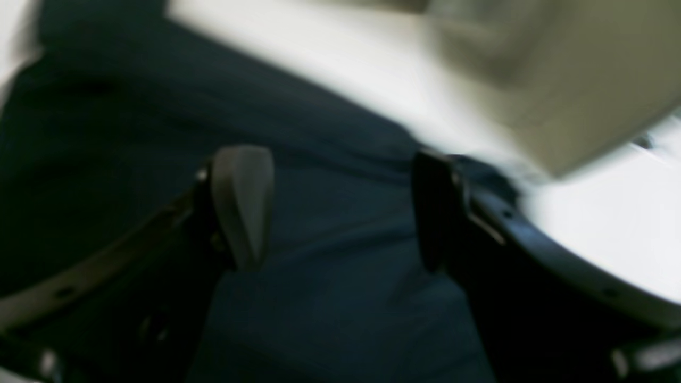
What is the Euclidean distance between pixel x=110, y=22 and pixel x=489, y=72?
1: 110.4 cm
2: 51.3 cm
2: 51.3 cm
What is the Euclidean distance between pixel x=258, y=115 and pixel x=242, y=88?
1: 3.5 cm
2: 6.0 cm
1: 3.5 cm
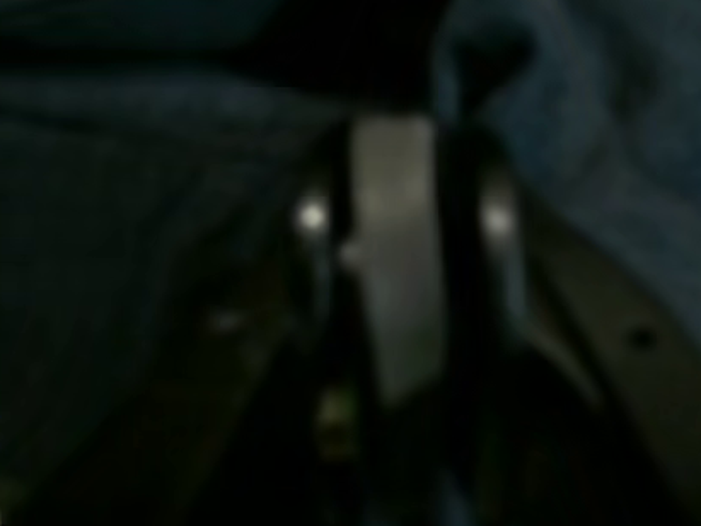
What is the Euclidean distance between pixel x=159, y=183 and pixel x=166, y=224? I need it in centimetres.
0.6 cm
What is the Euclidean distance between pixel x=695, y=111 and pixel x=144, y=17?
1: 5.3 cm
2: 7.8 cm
2: 7.8 cm
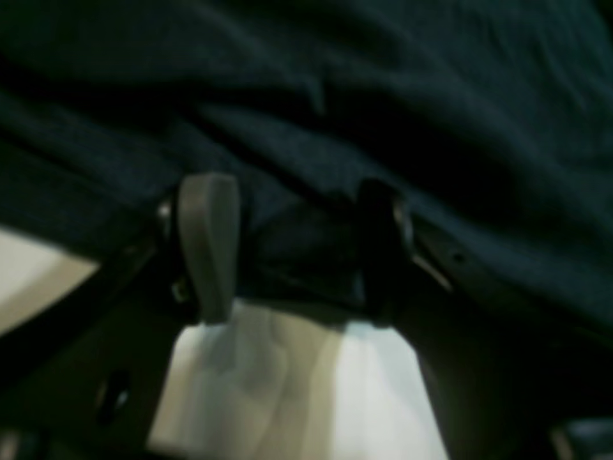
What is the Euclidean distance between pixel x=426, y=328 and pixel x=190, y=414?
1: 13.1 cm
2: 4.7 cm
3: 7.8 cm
3: 7.8 cm
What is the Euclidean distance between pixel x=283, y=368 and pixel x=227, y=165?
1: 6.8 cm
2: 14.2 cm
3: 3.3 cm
1: 6.8 cm
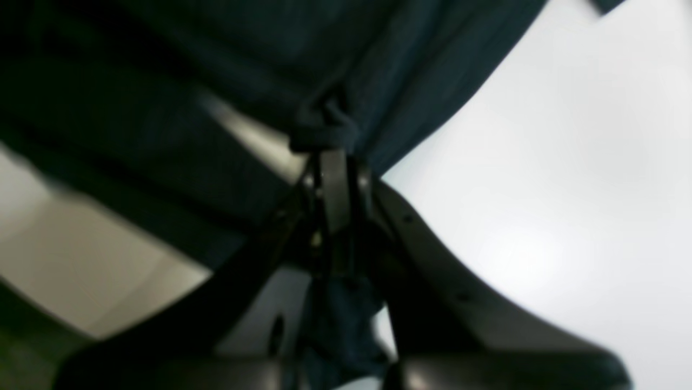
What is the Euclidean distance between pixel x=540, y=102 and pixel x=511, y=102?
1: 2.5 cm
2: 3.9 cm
1: 2.5 cm
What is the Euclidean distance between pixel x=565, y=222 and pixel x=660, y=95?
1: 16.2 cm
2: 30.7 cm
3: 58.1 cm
1: 16.2 cm
